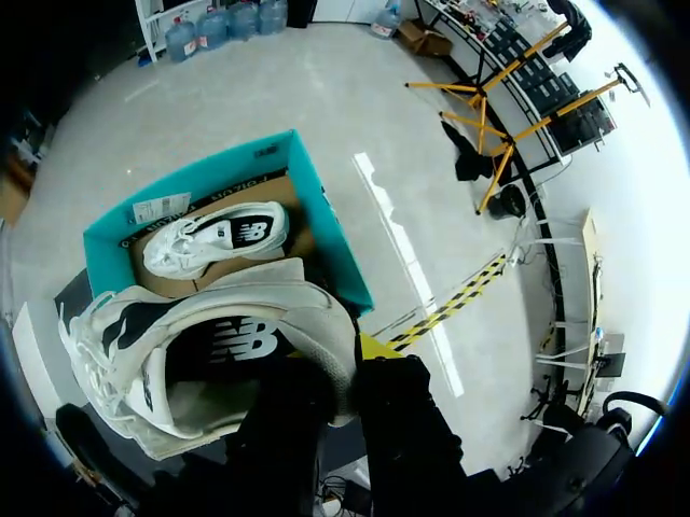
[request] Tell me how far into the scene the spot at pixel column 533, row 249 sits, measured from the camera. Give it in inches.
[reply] It's 72.7 inches away.
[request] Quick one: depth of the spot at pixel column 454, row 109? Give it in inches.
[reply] 68.3 inches, roughly.
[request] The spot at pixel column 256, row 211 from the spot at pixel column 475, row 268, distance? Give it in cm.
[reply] That's roughly 164.4 centimeters.
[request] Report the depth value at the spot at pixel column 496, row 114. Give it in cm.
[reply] It's 183.5 centimeters away.
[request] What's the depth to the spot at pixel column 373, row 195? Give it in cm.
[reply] Roughly 135.5 centimeters.
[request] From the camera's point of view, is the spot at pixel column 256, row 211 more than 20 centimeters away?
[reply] Yes
